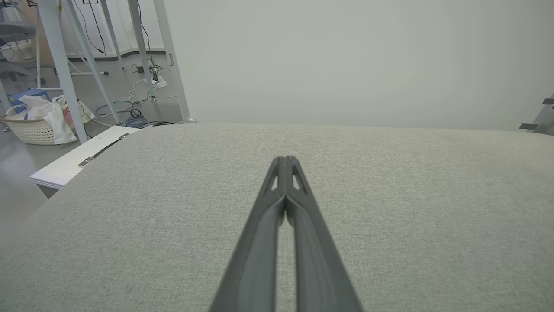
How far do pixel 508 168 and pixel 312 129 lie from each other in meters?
0.34

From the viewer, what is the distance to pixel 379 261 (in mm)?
213

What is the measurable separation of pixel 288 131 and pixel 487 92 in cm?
65.4

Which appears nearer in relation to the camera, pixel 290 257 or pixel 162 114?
pixel 290 257

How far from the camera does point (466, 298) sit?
0.608 feet

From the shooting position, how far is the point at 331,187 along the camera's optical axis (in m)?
0.29

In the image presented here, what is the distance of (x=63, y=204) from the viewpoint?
28.5 centimetres

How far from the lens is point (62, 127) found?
100.0 cm

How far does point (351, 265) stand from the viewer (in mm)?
211

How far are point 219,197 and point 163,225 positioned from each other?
72 millimetres

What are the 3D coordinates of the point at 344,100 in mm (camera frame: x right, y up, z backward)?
(215, 152, -663)

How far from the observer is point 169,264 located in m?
0.21

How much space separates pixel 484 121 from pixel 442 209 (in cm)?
64.5

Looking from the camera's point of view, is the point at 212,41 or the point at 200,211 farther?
the point at 212,41

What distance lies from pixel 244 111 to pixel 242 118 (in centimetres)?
2.8

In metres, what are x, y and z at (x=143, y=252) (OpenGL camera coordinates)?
(-0.143, -0.112, -0.222)

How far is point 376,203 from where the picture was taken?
27.2 cm

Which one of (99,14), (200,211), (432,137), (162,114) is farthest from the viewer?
(99,14)

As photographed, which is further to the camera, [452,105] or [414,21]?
[452,105]

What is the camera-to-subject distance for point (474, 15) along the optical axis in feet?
1.66

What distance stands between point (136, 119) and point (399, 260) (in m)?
1.47

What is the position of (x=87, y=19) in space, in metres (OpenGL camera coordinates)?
(-1.920, 1.311, -2.035)

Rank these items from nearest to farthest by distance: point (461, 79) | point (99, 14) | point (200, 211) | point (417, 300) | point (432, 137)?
point (417, 300)
point (200, 211)
point (432, 137)
point (461, 79)
point (99, 14)
